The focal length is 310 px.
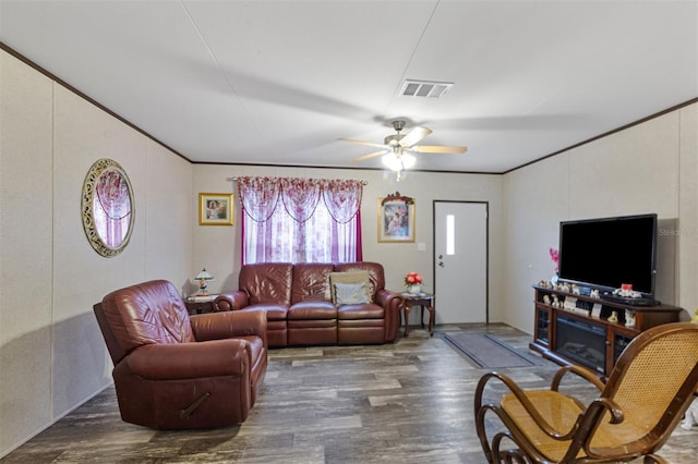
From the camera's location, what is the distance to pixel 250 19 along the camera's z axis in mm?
1628

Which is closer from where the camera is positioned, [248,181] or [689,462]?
[689,462]

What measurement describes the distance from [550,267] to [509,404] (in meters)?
3.05

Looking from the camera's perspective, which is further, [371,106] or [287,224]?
[287,224]

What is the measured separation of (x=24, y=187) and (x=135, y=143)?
1.36 metres

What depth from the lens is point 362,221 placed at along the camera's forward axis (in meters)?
4.97

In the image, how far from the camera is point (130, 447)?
2010 mm

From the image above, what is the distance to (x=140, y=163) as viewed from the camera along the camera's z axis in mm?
3281

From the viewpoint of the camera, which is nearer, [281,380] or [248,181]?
[281,380]

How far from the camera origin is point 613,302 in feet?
9.11

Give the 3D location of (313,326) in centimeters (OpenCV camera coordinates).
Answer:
(-45, 119, 390)

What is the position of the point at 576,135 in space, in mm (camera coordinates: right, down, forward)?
(2478, -1052, 3354)

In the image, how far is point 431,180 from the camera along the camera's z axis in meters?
5.11

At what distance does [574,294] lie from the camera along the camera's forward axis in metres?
3.27

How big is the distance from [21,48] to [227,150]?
7.21ft

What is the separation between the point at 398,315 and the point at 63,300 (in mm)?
3347

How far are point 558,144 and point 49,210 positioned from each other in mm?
4941

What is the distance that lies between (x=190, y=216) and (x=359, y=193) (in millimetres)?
2587

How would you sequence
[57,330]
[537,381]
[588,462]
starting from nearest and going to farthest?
[588,462] → [57,330] → [537,381]

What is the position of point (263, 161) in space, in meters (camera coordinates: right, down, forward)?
(-1.28, -1.05, 4.59)

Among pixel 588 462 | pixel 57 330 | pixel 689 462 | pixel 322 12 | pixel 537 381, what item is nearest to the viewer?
pixel 588 462

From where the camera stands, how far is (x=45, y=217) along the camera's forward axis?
2.15 m

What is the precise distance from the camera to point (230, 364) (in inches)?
79.9
